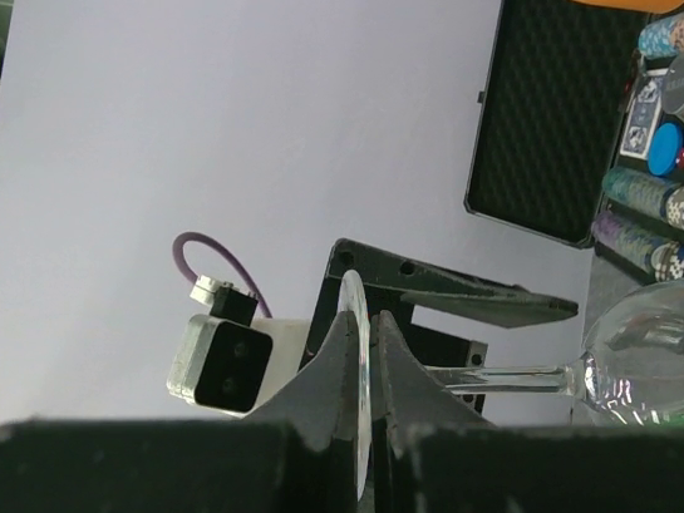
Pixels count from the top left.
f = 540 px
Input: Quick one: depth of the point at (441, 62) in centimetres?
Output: 85.2
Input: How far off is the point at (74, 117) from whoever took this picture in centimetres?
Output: 86.0
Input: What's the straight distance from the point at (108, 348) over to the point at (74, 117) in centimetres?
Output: 36.1
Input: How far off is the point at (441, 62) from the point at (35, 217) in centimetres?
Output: 67.5
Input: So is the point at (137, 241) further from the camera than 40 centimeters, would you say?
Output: yes
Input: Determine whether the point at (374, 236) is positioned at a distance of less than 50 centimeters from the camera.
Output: no
